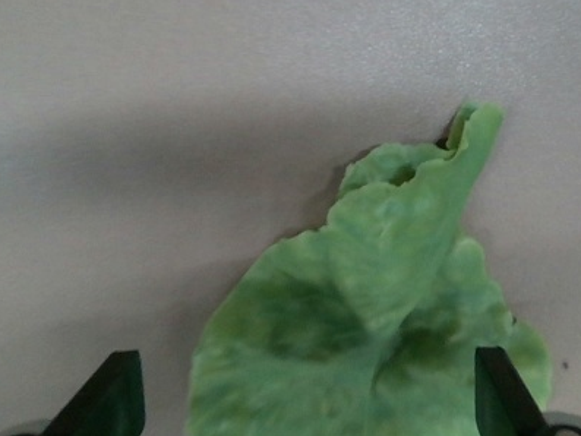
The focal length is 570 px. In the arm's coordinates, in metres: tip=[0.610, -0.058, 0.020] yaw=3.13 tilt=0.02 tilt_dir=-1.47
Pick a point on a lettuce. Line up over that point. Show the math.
Lettuce: pixel (373, 370)
Going straight down, the gripper lands at: (314, 325)
Offset right in the image ≈ 0.019 m
Offset up in the image ≈ -0.017 m
Image right, in the arm's axes = (cos(yaw), sin(yaw)) = (cos(3.13), sin(3.13)) = (-1.000, 0.012)
Image up, in the arm's axes = (-sin(yaw), cos(yaw)) = (-0.012, -1.000)
Move = offset right × image right + offset up × image up = 0.019 × (-1.000, 0.012) + (-0.017) × (-0.012, -1.000) = (-0.019, 0.017) m
Goal = tip + move = (0.610, -0.058) + (-0.019, 0.017) = (0.591, -0.041) m
Length of the move = √((-0.019)² + 0.017²) = 0.025 m
Lined up already (within 0.02 m)? 0.025 ≥ 0.02, so no
